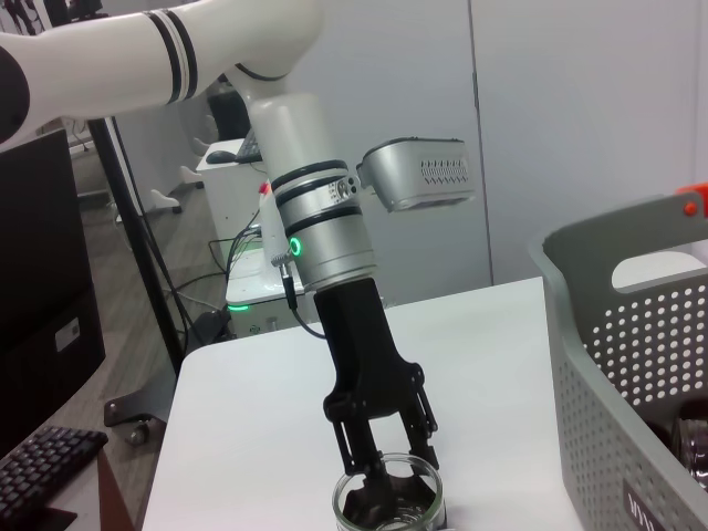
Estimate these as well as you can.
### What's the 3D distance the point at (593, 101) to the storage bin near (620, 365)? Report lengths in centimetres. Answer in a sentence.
The direct distance between the point at (593, 101) and the storage bin near (620, 365) works out to 35 centimetres.

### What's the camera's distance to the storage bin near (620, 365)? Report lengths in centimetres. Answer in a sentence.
Looking through the camera, the storage bin near (620, 365) is about 48 centimetres away.

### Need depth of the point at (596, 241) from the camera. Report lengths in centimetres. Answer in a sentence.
The camera is separated from the point at (596, 241) by 45 centimetres.

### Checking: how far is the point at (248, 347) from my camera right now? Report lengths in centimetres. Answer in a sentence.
The range from the camera to the point at (248, 347) is 74 centimetres.

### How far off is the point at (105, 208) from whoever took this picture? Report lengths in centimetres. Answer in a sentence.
From the lens, the point at (105, 208) is about 384 centimetres away.

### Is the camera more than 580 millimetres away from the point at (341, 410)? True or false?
False

